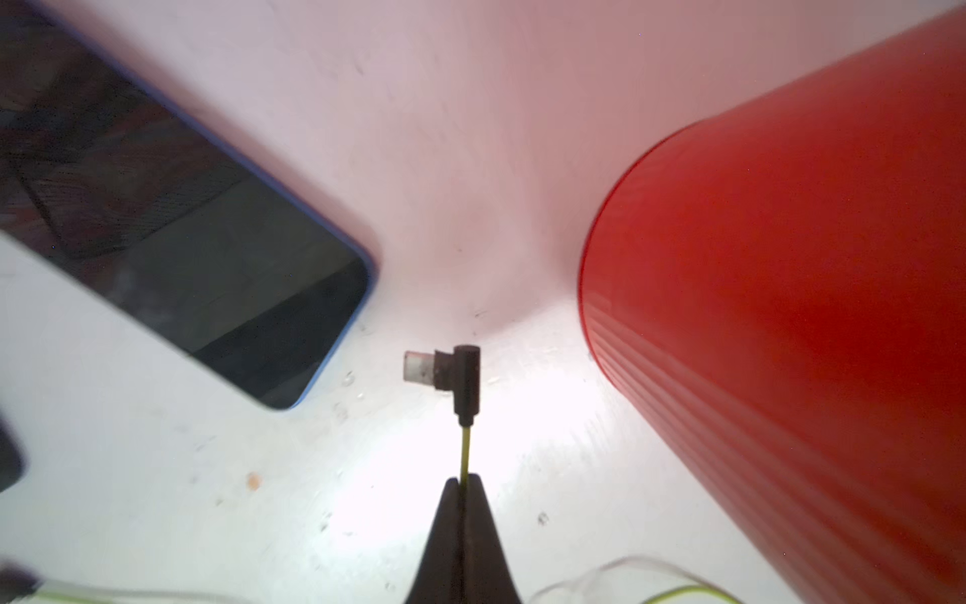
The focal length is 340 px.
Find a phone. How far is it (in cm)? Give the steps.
Pixel: (129, 198)
Endpoints: (88, 287), (199, 131)
Size in pixels = √((199 - 88)² + (287 - 131)²) = 191 px
True size ≈ 7.1 cm
Depth = focal length × true size / size in pixels = 340 × 7.1 / 191 = 12.6 cm
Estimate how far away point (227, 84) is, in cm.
11.7
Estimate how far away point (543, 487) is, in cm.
14.6
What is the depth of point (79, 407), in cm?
14.2
